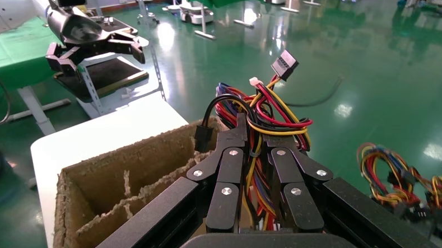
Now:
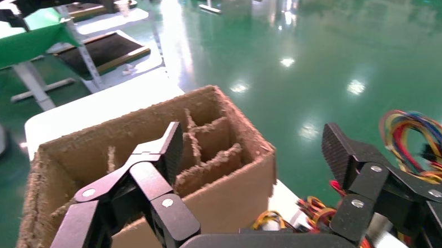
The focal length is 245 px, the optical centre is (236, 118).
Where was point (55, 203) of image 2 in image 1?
[77, 222]
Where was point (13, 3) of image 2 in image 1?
[68, 58]
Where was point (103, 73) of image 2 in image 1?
[103, 96]
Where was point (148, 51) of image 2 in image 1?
[146, 75]
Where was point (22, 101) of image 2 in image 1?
[15, 122]
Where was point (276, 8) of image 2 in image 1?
[267, 35]
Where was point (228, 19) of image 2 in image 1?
[222, 45]
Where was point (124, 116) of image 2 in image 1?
[136, 143]
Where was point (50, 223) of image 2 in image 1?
[75, 239]
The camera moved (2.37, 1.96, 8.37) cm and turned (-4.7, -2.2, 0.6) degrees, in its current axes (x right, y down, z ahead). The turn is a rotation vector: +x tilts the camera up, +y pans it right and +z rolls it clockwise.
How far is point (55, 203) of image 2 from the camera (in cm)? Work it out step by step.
Same point in image 1: (77, 222)
Lens distortion: small
Without the rotation = (77, 222) rotated by (4.7, 2.2, -0.6) degrees = (95, 198)
Shift in x = 95 - 55 = 40 px
Pixels from centre = 95 - 236 = -141 px
Depth = (focal length * move right - pixels from centre * move ahead) / shift = (245 * 2.37 - (-141) * 8.37) / 40 = (580.65 - (-1180.17)) / 40 = 1760.82 / 40 = 44.0 cm
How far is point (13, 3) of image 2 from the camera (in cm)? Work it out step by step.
Same point in image 1: (68, 58)
Lens distortion: small
Without the rotation = (68, 58) rotated by (4.7, 2.2, -0.6) degrees = (77, 40)
Shift in x = 77 - 13 = 64 px
Pixels from centre = 77 - 236 = -159 px
Depth = (focal length * move right - pixels from centre * move ahead) / shift = (245 * 2.37 - (-159) * 8.37) / 64 = (580.65 - (-1330.83)) / 64 = 1911.48 / 64 = 29.9 cm
